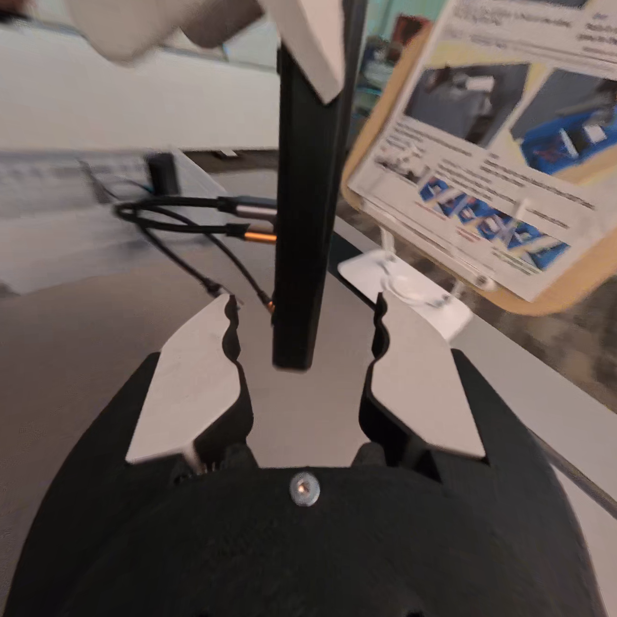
### Where along the depth axis is point (x=440, y=189), counting from the camera (cm)?
Measured from the camera, point (x=440, y=189) is 32.6 centimeters away.

### What's the camera's distance to point (x=515, y=86) (cm)?
Measured from the camera, point (x=515, y=86) is 27.3 centimeters away.

### Can you tell how far point (x=110, y=432) is from the camera (cm)?
Point (x=110, y=432) lies at roughly 6.4 centimeters from the camera.

### What's the camera's distance to point (x=61, y=26) (cm)?
The camera's distance to point (x=61, y=26) comes out to 169.4 centimeters.

